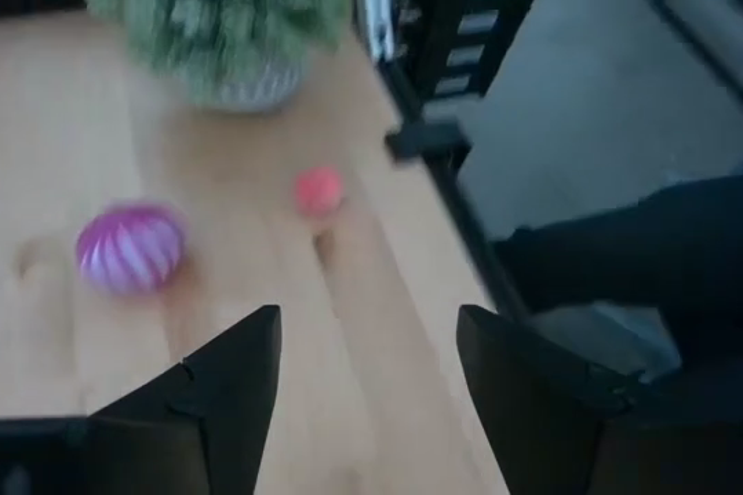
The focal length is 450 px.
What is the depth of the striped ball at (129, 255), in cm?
23.0
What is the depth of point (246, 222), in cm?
27.7
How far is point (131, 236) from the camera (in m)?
0.216
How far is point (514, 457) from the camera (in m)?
0.081
